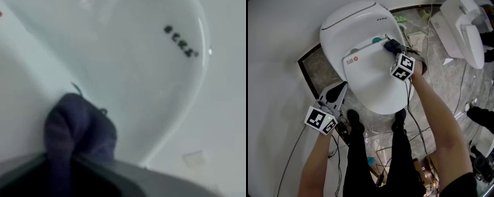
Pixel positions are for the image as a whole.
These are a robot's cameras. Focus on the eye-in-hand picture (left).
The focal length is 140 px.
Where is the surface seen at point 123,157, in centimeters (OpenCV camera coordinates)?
(0.4, 7.5, 18.0)

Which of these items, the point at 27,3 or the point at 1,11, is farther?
the point at 27,3

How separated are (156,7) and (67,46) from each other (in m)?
0.13

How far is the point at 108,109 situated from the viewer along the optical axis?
19.8cm

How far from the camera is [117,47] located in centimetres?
18.3

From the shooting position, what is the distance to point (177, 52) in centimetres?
17.2

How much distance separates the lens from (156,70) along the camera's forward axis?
0.18 metres

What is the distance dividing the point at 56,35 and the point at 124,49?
3.92 inches

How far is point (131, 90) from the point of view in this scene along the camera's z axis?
0.19 meters

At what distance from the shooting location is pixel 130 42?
0.589 feet

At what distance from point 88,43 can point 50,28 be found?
0.06 m

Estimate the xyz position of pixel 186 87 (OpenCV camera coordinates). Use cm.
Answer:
(7.6, -1.1, 17.5)

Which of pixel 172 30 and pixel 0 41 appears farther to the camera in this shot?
pixel 172 30

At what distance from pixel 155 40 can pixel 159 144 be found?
12.5cm

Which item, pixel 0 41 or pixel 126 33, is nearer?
pixel 0 41

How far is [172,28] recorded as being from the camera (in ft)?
0.55

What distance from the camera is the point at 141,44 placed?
0.585 ft

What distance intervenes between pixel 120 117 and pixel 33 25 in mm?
187

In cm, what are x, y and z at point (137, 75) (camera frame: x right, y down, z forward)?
(1.9, -3.0, 18.7)

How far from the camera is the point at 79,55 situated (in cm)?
18.3

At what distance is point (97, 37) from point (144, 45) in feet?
0.21
